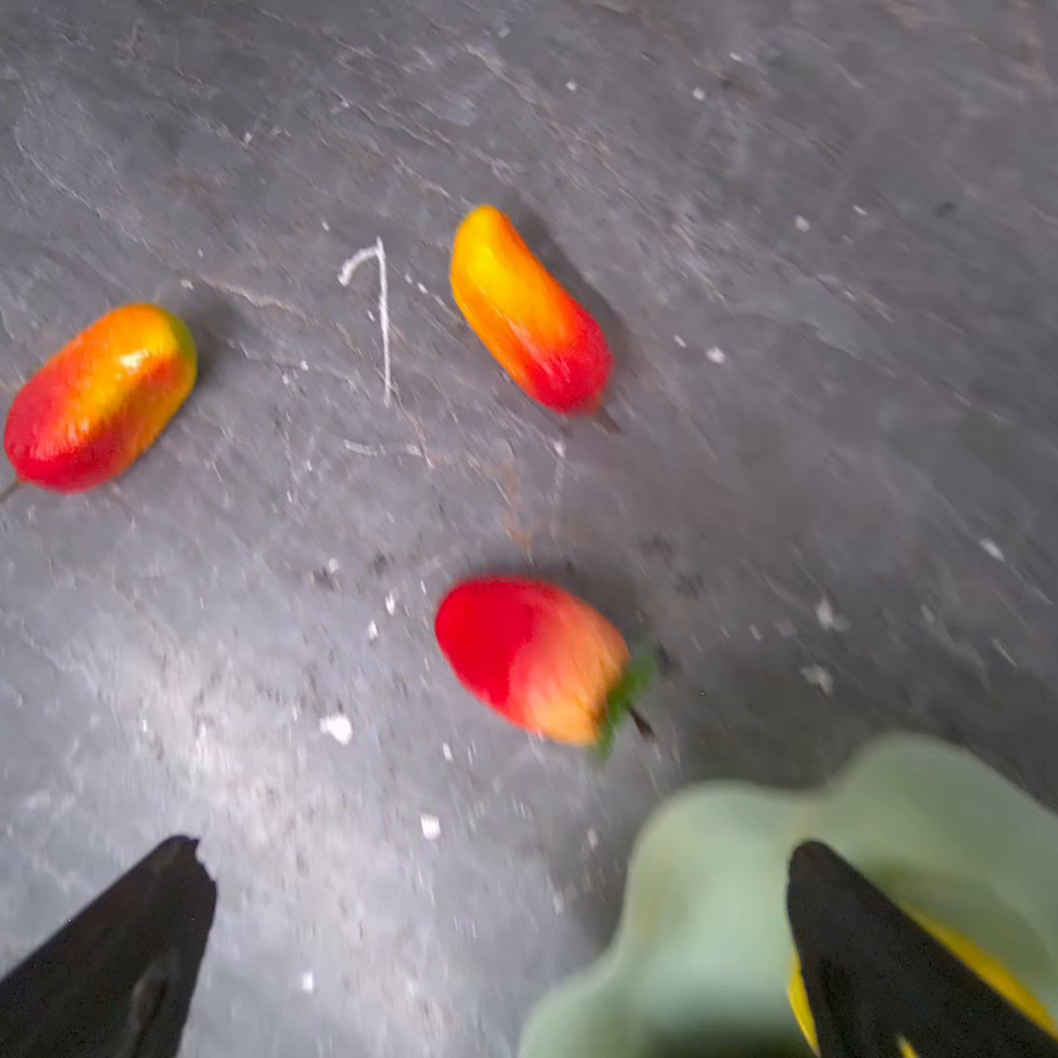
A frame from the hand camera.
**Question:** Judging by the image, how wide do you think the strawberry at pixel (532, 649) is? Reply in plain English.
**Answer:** Side to side, the width of the strawberry at pixel (532, 649) is about 4.4cm.

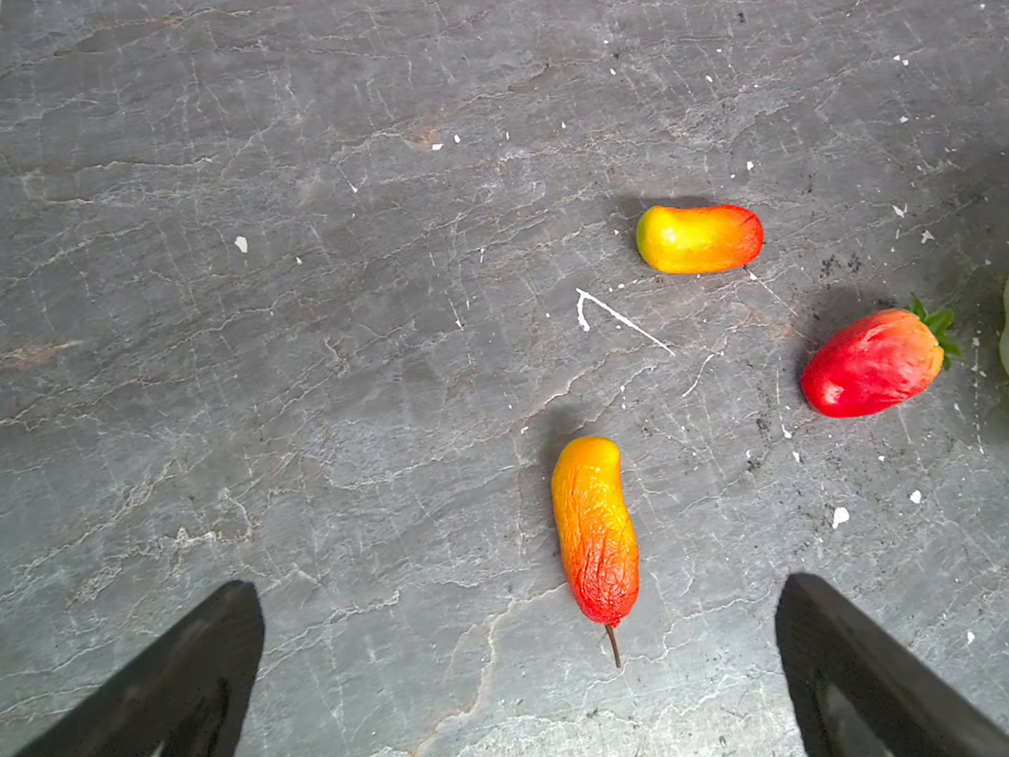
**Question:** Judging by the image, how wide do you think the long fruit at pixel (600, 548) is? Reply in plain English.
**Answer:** Side to side, the width of the long fruit at pixel (600, 548) is about 3.7cm.

